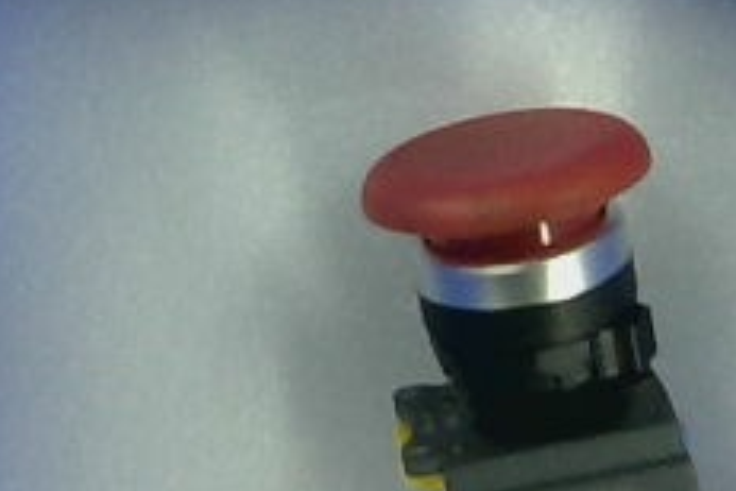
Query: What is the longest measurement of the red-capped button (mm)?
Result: 38 mm.
